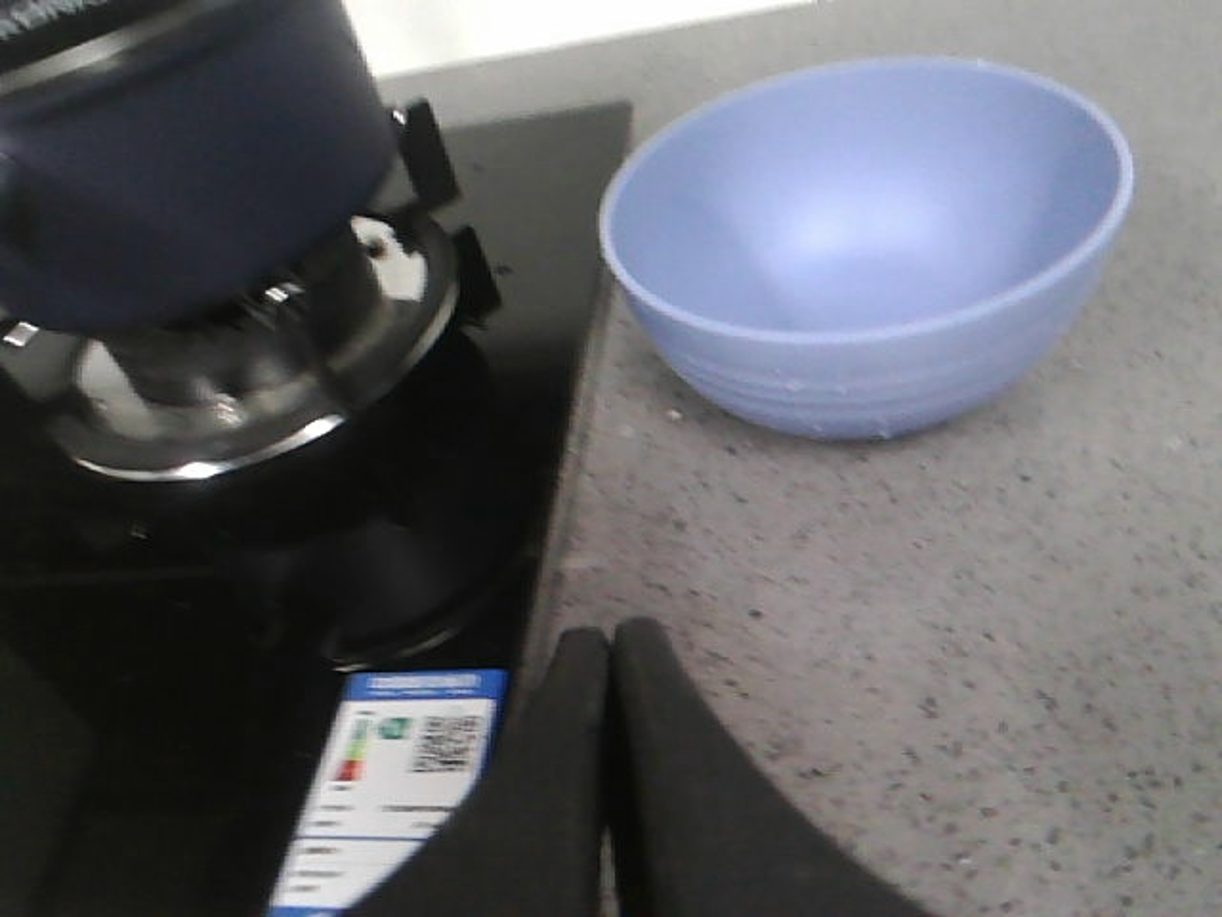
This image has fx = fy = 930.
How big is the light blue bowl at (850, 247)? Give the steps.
Actual size ≈ 13.8 cm
Opposite edges: (640, 322), (1131, 158)
Apparent size = sqrt((1131 - 640)^2 + (322 - 158)^2) = 518 px
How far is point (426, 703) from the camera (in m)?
0.26
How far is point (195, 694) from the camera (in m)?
0.28
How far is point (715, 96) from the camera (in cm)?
49.3
